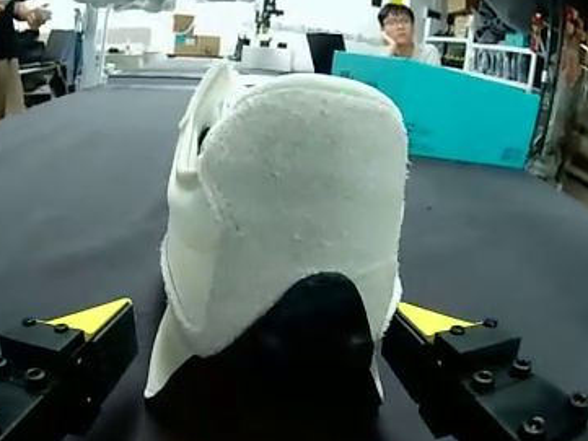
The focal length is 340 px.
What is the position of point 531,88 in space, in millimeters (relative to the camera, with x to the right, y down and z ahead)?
(2322, -1162, 2524)

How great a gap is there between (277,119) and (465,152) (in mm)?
515

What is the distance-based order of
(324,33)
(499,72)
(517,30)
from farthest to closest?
1. (499,72)
2. (517,30)
3. (324,33)

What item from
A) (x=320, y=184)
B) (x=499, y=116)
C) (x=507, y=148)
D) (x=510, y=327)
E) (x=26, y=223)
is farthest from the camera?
(x=507, y=148)

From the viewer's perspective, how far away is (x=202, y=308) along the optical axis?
0.084 metres

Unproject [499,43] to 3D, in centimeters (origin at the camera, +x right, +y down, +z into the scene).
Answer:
(227.7, -180.7, 284.2)

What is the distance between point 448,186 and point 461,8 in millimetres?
4761

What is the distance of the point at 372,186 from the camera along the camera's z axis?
0.259 ft

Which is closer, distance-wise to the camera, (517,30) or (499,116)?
(499,116)

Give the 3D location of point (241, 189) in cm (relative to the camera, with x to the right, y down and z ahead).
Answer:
(-1.1, -0.7, 7.5)

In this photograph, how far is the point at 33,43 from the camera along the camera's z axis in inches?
119.04

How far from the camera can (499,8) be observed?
250.7 cm

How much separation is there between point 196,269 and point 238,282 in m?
0.012

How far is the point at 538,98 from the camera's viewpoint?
1.532 ft

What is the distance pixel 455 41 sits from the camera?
3.634 m

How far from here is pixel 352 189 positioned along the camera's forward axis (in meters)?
0.077

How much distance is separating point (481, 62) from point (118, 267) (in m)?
4.183

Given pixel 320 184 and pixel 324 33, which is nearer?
pixel 320 184

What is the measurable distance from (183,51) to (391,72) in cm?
422.1

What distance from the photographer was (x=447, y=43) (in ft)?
12.937

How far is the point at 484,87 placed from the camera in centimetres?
44.3

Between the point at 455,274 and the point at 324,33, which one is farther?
the point at 324,33
